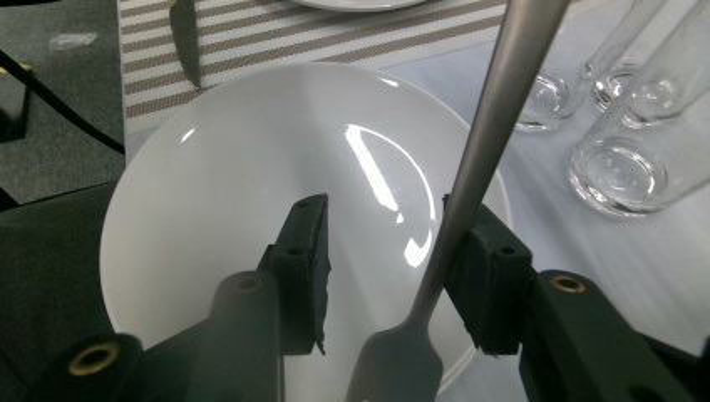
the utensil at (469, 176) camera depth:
3 in
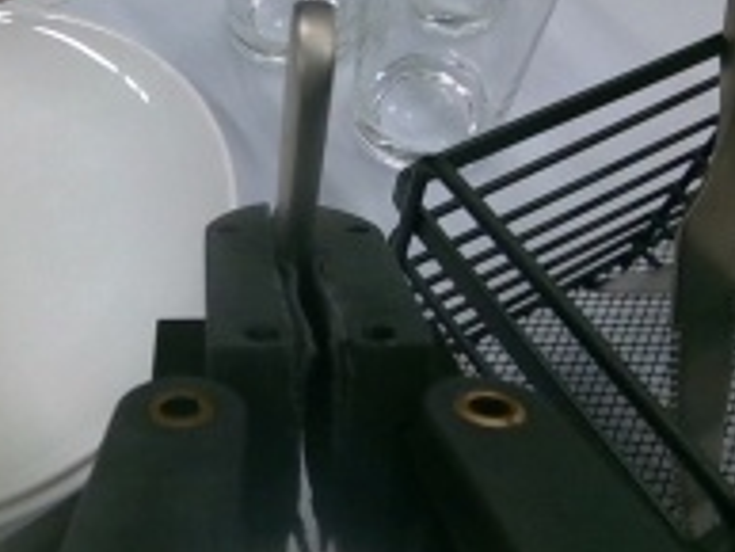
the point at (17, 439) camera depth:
9 in
